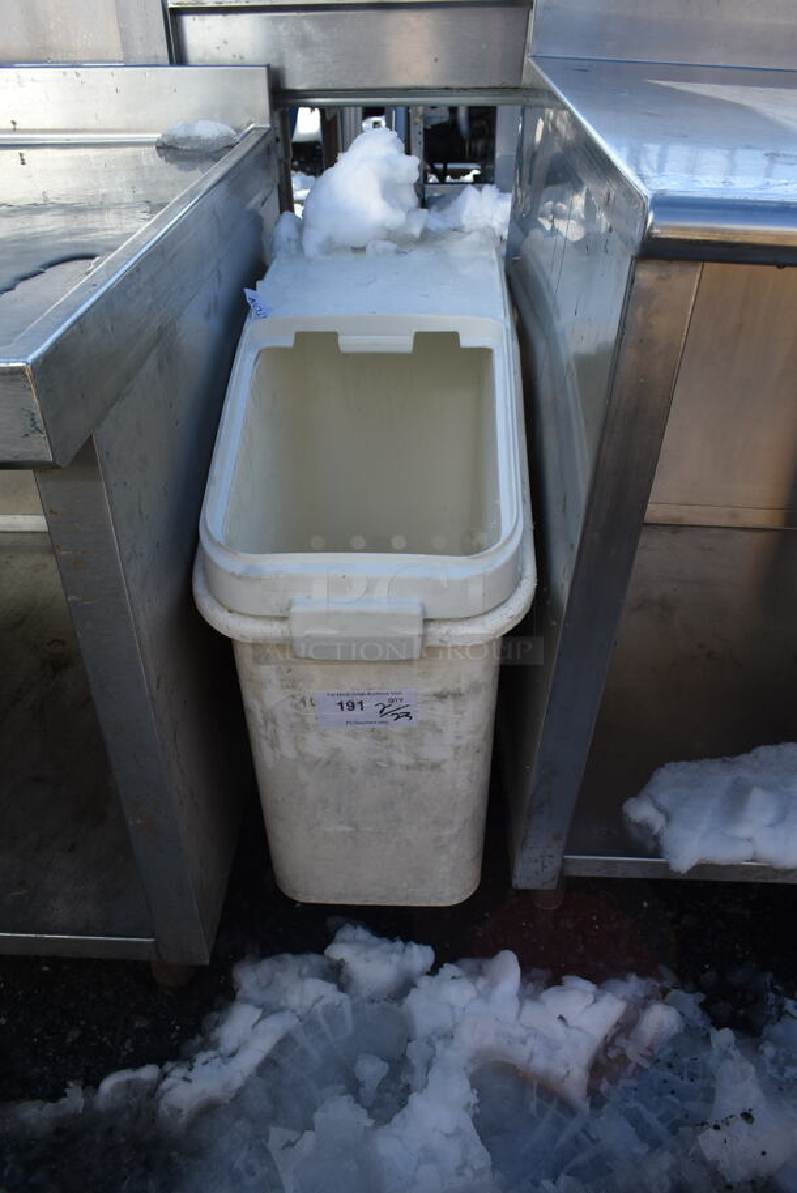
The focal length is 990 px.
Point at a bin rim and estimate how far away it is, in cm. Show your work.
Position in the image: (431, 626)
Edges: (204, 616), (531, 603)
Size in pixels = √((531 − 204)² + (616 − 603)²) = 327 px
Actual size ≈ 30.9 cm
Depth = focal length × actual size / size in pixels = 990 × 30.9 / 327 = 93.6 cm
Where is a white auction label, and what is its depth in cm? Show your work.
Position in the image: (365, 708)
Edges: (315, 708), (414, 707)
Size in pixels = √((414 − 315)² + (708 − 707)²) = 99 px
Actual size ≈ 10.1 cm
Depth = focal length × actual size / size in pixels = 990 × 10.1 / 99 = 101.0 cm
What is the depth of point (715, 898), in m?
1.291
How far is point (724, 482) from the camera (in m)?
1.144
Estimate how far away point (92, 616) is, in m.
0.859
